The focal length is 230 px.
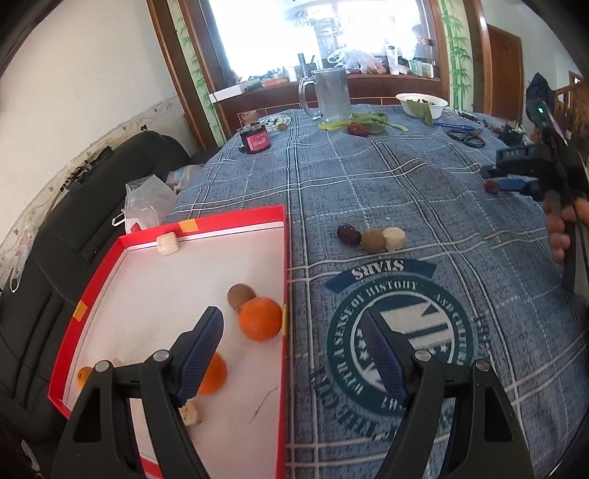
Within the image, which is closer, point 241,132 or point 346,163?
point 346,163

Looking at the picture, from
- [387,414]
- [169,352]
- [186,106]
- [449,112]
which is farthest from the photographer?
[186,106]

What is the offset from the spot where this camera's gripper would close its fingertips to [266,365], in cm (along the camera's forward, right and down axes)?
(1.6, -1.8, 4.8)

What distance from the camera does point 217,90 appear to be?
1.016 m

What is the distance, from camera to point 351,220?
0.240 m

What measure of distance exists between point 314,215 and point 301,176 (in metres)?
0.100

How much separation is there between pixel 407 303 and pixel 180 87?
1562 mm

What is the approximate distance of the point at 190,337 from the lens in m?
0.082

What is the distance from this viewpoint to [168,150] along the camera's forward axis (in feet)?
3.458

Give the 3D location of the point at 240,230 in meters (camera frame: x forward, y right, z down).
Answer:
(0.257, -0.059, -0.022)

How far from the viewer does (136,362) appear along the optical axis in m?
0.152

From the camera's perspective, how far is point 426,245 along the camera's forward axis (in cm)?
19.4

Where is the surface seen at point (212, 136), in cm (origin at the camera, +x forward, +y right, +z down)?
(138.0, -55.5, -78.5)

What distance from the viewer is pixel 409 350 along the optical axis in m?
0.073

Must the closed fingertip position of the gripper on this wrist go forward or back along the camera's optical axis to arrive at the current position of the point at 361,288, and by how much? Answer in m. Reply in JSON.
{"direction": "forward", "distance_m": 0.051}

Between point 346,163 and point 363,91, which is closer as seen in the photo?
point 346,163

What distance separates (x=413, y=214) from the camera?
0.227 m

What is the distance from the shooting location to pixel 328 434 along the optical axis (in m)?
0.107

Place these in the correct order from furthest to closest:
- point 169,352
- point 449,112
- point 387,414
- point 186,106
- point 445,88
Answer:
1. point 186,106
2. point 445,88
3. point 449,112
4. point 387,414
5. point 169,352

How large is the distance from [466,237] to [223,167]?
419 millimetres

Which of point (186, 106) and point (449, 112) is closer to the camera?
point (449, 112)

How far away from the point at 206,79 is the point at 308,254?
1.308m

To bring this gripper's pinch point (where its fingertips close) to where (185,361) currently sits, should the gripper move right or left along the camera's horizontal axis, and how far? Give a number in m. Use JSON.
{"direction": "left", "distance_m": 0.039}

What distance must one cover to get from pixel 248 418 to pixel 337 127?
51.9 centimetres

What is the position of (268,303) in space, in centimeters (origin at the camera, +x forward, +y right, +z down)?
(15.4, -1.6, 3.7)

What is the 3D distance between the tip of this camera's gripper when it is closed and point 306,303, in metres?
0.055

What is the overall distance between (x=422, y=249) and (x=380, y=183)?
0.122m
